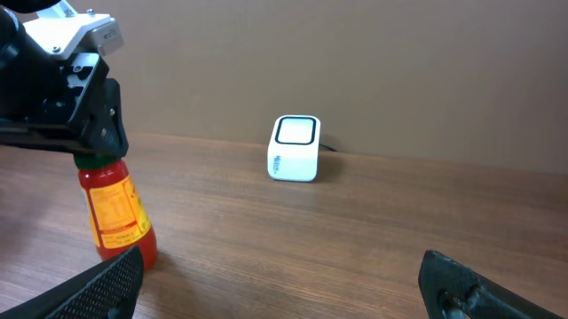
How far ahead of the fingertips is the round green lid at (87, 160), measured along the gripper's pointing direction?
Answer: 17 centimeters more.
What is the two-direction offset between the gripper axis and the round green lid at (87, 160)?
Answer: The gripper should go 19 centimeters to the left and 4 centimeters down.
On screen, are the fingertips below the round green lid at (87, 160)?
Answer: Yes.
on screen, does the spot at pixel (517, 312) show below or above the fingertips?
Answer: In the picture, the spot at pixel (517, 312) is below the fingertips.
